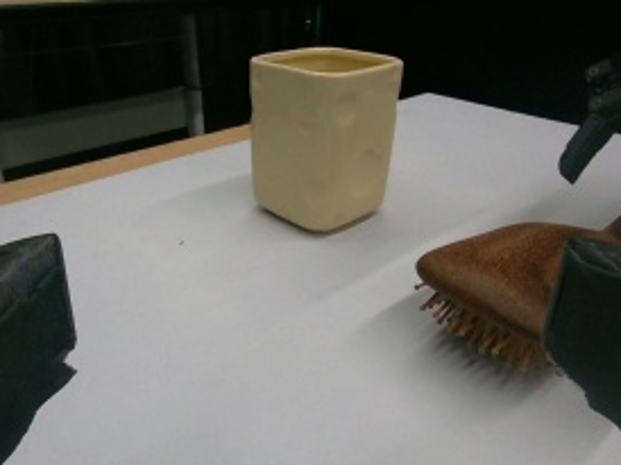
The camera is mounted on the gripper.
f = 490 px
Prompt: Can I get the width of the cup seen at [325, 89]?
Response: Maybe 3.8 in.

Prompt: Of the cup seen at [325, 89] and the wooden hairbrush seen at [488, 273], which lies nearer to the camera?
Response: The wooden hairbrush, I think.

